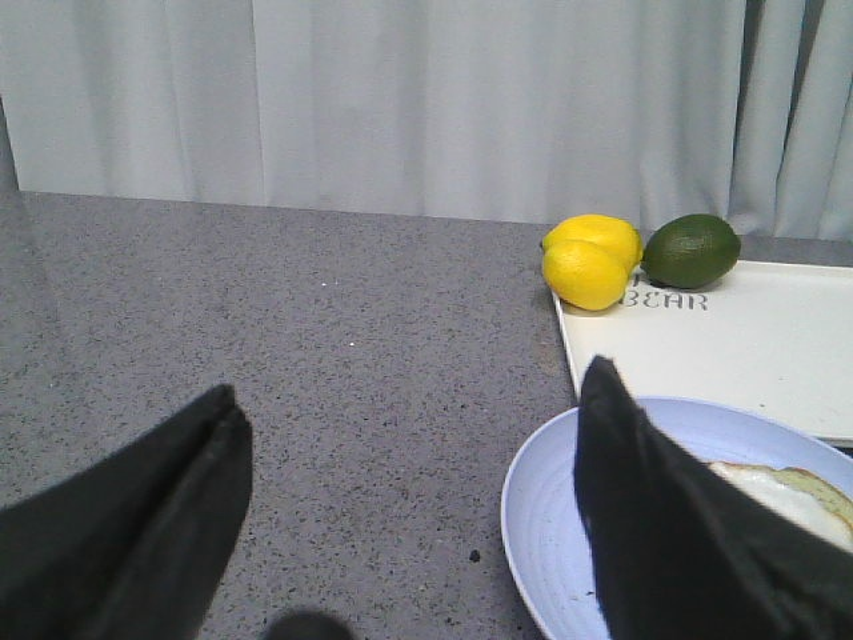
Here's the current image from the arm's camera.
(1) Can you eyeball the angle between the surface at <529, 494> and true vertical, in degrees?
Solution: About 39 deg.
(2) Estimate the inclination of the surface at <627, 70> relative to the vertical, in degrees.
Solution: About 1 deg.
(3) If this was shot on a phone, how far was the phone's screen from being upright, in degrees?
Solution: About 31 deg.
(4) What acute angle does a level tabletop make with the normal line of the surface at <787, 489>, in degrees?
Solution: About 76 deg.
